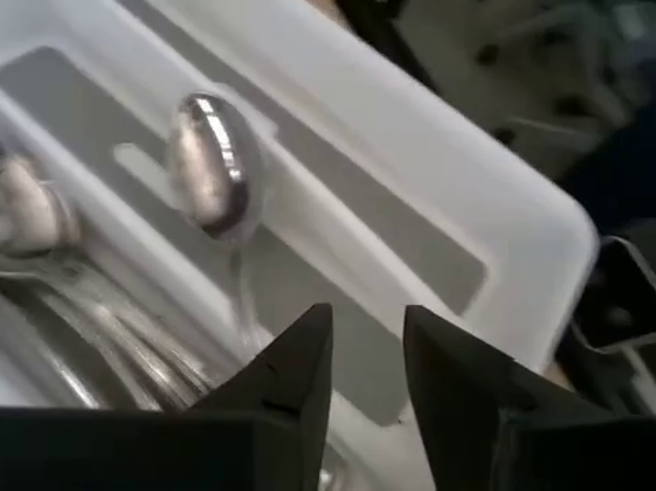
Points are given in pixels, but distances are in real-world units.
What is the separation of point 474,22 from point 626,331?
5.567ft

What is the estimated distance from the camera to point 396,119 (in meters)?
0.206

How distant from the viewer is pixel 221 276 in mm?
180

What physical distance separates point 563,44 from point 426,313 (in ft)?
6.330

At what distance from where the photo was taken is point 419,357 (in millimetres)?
90

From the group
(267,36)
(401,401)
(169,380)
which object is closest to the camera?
(169,380)

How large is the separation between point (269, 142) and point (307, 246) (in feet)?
0.156

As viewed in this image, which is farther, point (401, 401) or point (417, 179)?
point (417, 179)

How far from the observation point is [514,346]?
0.166m

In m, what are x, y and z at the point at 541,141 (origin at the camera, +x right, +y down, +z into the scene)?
(0.661, -0.322, 1.388)

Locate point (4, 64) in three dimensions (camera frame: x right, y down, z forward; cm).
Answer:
(-14.5, -8.1, 19.4)

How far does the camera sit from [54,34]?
0.203 metres

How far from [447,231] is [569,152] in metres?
1.393

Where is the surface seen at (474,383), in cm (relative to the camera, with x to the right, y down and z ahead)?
(2.2, 2.1, 6.7)

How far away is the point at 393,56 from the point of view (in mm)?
269

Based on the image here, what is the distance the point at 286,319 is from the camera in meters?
0.181

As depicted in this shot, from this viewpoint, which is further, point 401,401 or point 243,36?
point 243,36

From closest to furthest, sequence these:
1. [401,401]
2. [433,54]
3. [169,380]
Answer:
1. [169,380]
2. [401,401]
3. [433,54]

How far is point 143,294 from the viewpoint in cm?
15.5

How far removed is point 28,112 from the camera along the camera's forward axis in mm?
190

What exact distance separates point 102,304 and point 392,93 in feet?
0.482

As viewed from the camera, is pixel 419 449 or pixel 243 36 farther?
pixel 243 36

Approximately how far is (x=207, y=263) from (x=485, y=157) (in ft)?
0.414
